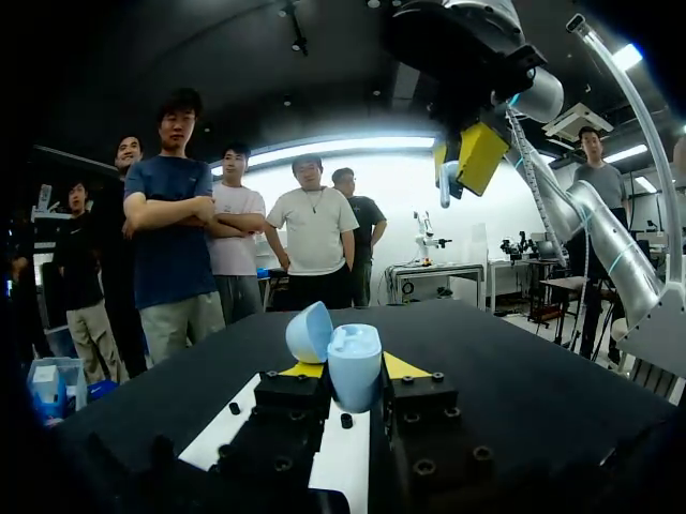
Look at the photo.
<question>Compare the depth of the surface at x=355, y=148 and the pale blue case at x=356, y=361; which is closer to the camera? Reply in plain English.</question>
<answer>The nearer to the camera, of the surface at x=355, y=148 and the pale blue case at x=356, y=361, is the pale blue case at x=356, y=361.</answer>
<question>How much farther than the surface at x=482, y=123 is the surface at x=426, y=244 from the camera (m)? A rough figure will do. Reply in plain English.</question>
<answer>The range offset of the surface at x=426, y=244 beyond the surface at x=482, y=123 is 2.5 m.</answer>
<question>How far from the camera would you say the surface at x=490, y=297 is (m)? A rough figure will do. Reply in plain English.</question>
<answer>The camera is separated from the surface at x=490, y=297 by 2.9 m.</answer>
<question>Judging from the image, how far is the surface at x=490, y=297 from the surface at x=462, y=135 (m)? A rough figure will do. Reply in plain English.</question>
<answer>The surface at x=490, y=297 and the surface at x=462, y=135 sit about 3.3 m from each other.</answer>
